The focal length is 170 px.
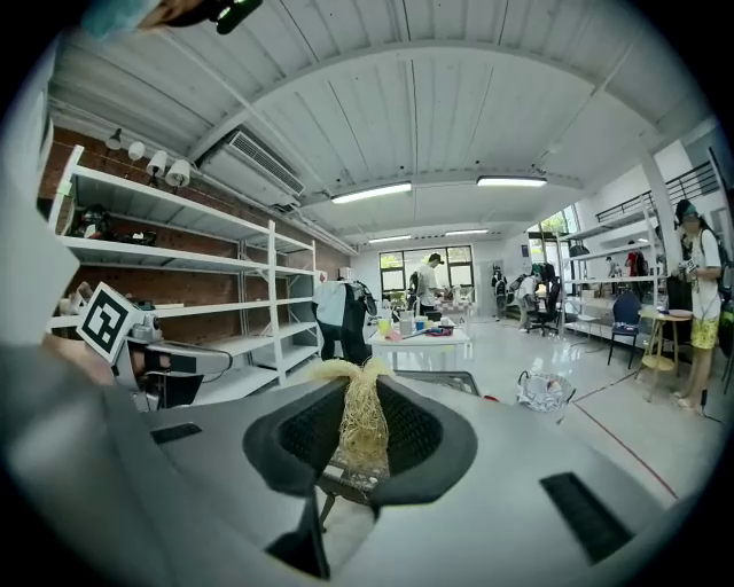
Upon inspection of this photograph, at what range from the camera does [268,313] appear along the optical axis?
251.6 cm

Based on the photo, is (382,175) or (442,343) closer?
(442,343)

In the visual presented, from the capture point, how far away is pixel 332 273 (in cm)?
482.4

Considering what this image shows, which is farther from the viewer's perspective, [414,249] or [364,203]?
[414,249]

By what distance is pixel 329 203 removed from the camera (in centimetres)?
326.6

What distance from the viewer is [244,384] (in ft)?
4.921

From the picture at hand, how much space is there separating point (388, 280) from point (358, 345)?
3.838 meters

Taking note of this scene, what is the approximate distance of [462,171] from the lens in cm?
220.3

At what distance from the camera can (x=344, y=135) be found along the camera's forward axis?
163.8 centimetres

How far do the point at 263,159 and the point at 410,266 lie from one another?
174.78 inches

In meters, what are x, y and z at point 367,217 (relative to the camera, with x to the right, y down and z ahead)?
(0.071, -1.795, 4.069)

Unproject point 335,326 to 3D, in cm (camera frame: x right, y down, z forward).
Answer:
(-26.9, 33.3, 155.9)

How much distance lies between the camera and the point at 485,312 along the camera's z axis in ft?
15.617

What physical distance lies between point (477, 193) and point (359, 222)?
9.405 feet

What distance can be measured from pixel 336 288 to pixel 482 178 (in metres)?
2.462

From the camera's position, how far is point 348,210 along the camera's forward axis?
3.641 m

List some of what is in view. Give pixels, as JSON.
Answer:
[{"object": "scrubber", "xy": [362, 422]}]

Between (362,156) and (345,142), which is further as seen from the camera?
(362,156)
